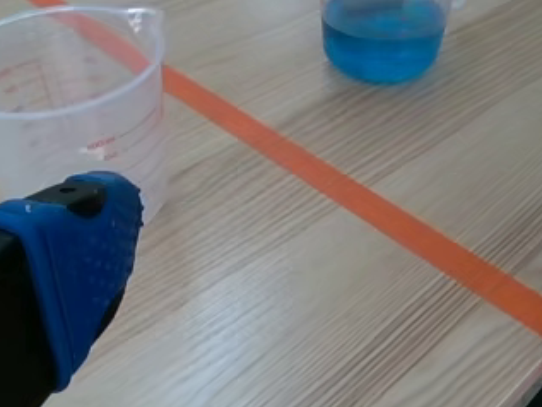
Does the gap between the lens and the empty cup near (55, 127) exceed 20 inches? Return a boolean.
False
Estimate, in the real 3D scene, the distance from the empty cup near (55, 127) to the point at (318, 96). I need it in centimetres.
~20.2 centimetres
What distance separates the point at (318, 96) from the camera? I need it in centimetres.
About 42.2 centimetres.
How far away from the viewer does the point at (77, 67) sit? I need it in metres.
Its depth is about 0.327 metres.
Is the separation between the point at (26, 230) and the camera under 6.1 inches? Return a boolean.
True
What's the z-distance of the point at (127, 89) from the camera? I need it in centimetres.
Estimated at 26.5 centimetres.
